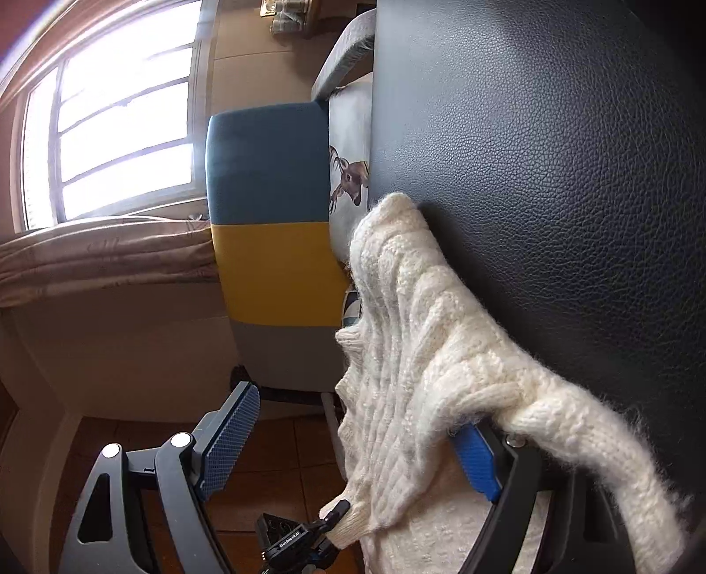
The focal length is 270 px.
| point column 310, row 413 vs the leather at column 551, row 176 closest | The leather at column 551, row 176. |
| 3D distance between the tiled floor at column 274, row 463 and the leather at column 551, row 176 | 167.1 cm. |
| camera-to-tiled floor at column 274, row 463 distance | 134.8 cm. |
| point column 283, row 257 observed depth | 84.6 cm. |
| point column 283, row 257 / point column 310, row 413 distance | 120.9 cm. |
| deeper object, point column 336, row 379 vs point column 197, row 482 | Point column 336, row 379. |
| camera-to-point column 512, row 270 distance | 9.8 cm. |
